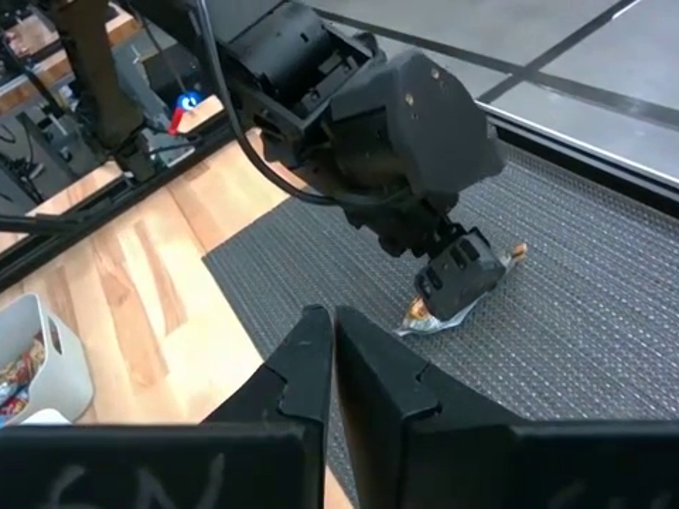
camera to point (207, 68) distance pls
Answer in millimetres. 282 mm
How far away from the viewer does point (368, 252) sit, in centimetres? 49.1 cm
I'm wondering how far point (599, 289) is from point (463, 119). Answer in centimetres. 22.7 cm
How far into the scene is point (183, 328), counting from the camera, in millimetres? 496 mm
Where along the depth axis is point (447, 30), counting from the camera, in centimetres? 248.9 cm
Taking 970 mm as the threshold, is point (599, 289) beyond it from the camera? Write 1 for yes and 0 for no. 0
